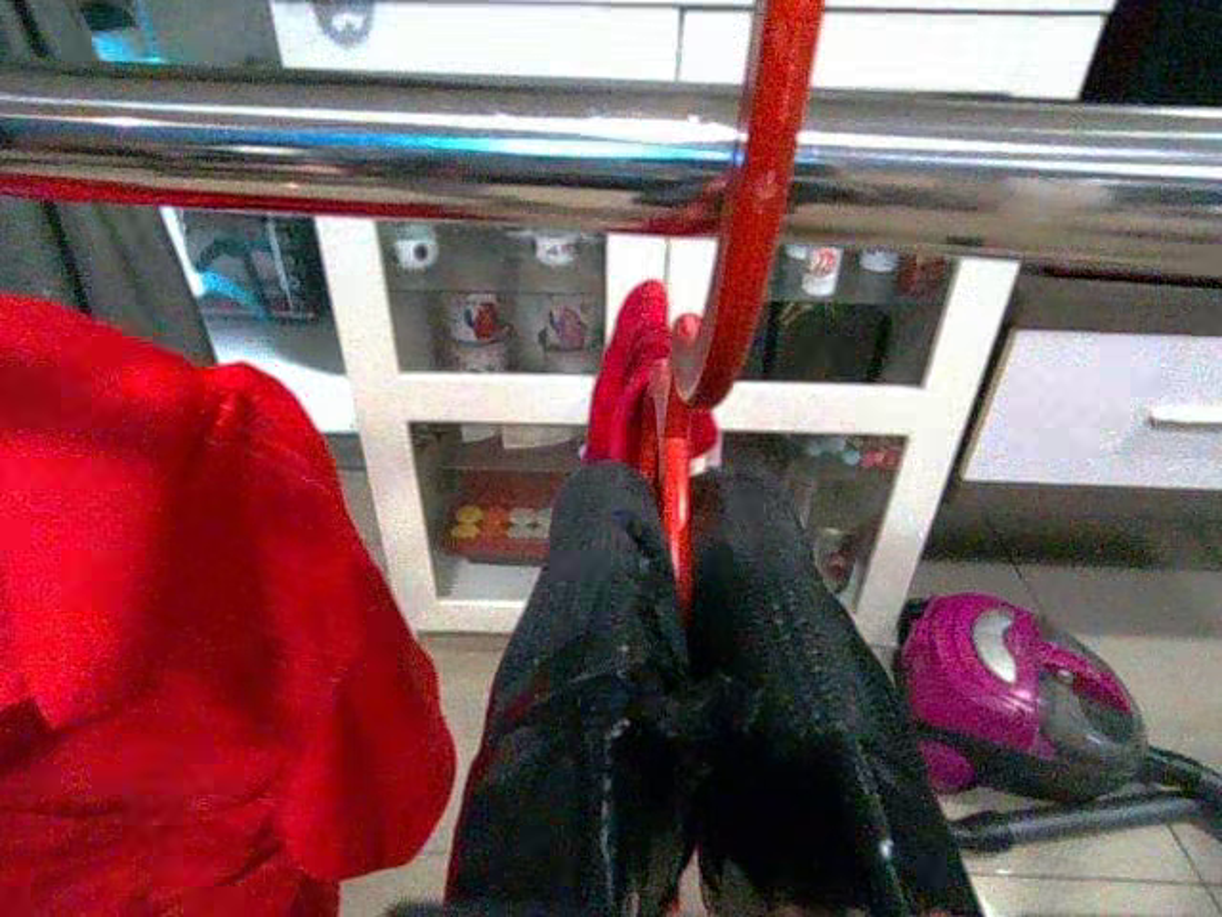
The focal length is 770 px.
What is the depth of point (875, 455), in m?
0.878
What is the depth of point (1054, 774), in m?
0.850
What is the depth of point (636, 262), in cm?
74.7
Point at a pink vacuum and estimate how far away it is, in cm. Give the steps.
Pixel: (1012, 688)
Endpoints: (1048, 624), (1069, 833)
Size in the image = sqrt((1069 - 1048)^2 + (833 - 624)^2) = 210 px
Physical size ≈ 23.1 cm
Distance = focal length * physical size / size in the image = 770 * 23.1 / 210 = 84.7 cm
